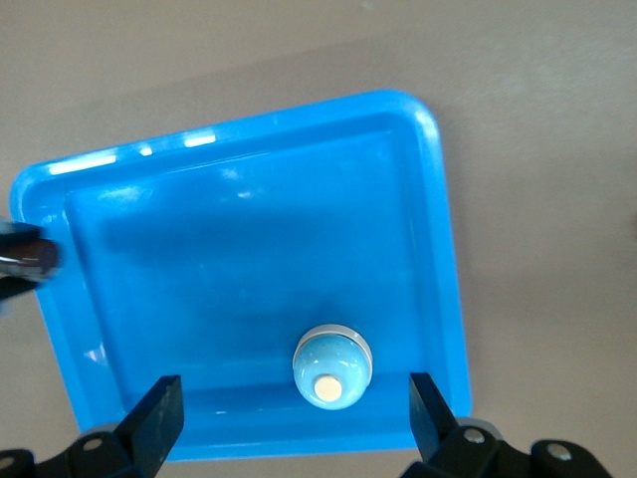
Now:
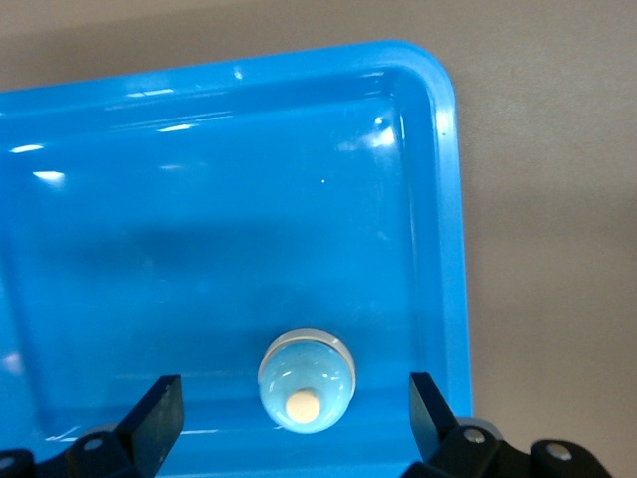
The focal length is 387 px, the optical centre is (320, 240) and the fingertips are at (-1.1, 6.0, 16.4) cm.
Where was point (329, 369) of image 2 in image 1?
[349, 358]
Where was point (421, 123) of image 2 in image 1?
[411, 151]
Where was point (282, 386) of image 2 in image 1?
[311, 372]
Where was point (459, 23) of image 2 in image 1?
[443, 62]
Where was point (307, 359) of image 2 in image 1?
[330, 350]
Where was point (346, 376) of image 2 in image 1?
[364, 363]
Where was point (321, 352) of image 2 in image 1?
[342, 344]
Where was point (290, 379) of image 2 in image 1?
[317, 367]
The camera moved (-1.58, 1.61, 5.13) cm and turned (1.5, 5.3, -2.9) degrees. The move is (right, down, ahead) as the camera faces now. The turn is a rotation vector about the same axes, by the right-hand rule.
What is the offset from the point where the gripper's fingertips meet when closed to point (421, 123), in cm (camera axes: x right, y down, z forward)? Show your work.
Same point in image 1: (411, 151)
Lens distortion: small
With the camera's turn undone = (411, 151) rotated by (-1.5, -5.3, 2.9) degrees = (378, 167)
Parallax in y = 167 - 123 = 44 px
Pixels from centre = 167 - 240 = -73 px
Depth = (focal length × move down - pixels from centre × move ahead) / parallax = (387 × 1.61 - (-73) × 5.13) / 44 = (623.07 - (-374.49)) / 44 = 997.56 / 44 = 22.7 cm
Right of the camera = (x - centre x) × depth / focal length = (421 - 320) × 22.7 / 387 = 5.9 cm
Down from the camera = (y - centre y) × depth / focal length = (123 - 240) × 22.7 / 387 = -6.9 cm
From the fingertips = (right, down, depth) - fingertips = (5.9, -6.9, 22.7) - (-1.1, 6.0, 16.4) = (7.0, -12.9, 6.3) cm
Between the fingers? no
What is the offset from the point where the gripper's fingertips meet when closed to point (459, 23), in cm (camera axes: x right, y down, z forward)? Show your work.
Same point in image 1: (443, 62)
Lens distortion: small
With the camera's turn undone = (443, 62) rotated by (-1.5, -5.3, 2.9) degrees = (412, 84)
Parallax in y = 84 - 23 = 61 px
Pixels from centre = 84 - 240 = -156 px
Depth = (focal length × move down - pixels from centre × move ahead) / parallax = (387 × 1.61 - (-156) × 5.13) / 61 = (623.07 - (-800.28)) / 61 = 1423.35 / 61 = 23.3 cm
Right of the camera ≈ 8.5 cm
Down from the camera ≈ -13.3 cm
From the fingertips = (right, down, depth) - fingertips = (8.5, -13.3, 23.3) - (-1.1, 6.0, 16.4) = (9.6, -19.3, 6.9) cm
Between the fingers? no
